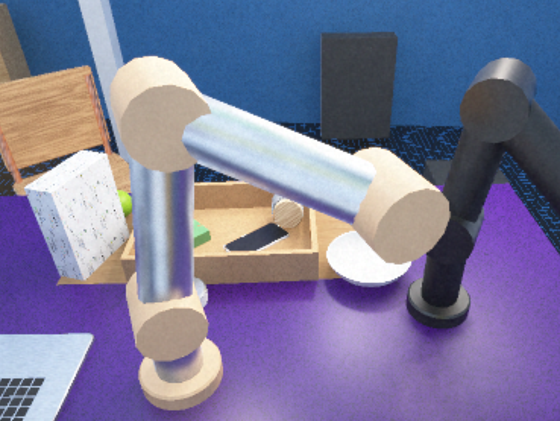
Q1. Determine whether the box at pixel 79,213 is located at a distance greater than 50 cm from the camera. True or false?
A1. true

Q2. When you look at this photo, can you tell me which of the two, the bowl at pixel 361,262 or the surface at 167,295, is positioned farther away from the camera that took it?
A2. the bowl at pixel 361,262

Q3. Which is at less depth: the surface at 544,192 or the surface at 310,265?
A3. the surface at 544,192

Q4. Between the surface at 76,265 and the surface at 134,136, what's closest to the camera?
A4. the surface at 134,136

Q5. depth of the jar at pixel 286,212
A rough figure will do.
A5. 113 cm

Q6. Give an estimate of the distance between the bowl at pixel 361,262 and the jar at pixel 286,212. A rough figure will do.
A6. 21 cm

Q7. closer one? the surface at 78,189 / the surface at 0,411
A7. the surface at 0,411

